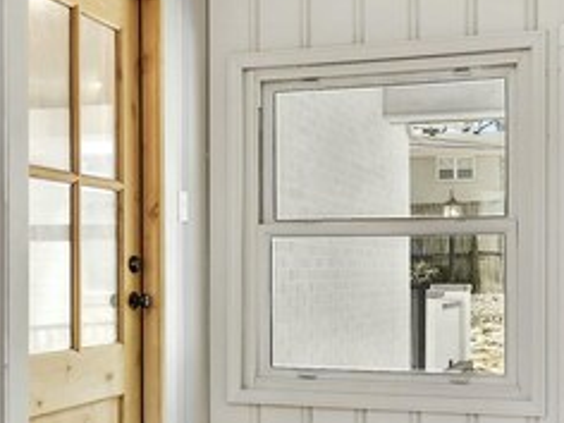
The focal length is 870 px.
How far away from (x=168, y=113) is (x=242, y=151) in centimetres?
38

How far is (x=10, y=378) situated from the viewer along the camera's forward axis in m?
2.47

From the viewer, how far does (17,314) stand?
2515 mm

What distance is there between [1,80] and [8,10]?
0.20 metres

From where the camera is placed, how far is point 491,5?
10.8 feet

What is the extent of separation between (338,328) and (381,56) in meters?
1.08

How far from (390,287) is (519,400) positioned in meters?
0.66

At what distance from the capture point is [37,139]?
109 inches

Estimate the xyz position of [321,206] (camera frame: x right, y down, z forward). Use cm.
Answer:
(16, -1, 351)

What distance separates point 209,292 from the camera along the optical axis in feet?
11.9

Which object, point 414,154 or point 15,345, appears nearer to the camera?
point 15,345

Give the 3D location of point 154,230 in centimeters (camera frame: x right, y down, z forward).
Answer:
(-47, 8, 331)

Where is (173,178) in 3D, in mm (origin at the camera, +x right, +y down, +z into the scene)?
(-405, -120, 3377)

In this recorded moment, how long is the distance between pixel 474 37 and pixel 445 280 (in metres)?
0.92

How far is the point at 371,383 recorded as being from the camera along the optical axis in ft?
11.1

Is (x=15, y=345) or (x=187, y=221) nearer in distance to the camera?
(x=15, y=345)

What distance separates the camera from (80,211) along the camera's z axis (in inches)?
116

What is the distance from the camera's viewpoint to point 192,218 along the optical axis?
11.6 ft

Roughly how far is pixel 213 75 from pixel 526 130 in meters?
1.30

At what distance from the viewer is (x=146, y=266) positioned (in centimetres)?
331
